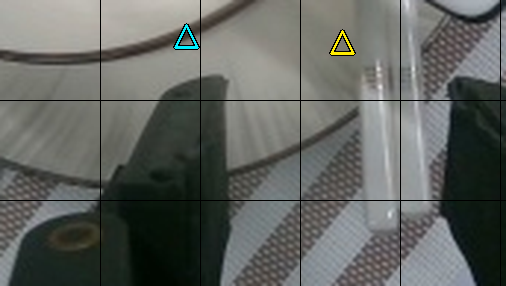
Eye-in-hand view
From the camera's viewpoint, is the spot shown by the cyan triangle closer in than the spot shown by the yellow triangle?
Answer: yes
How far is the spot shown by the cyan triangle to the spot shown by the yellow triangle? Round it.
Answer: 7 centimeters
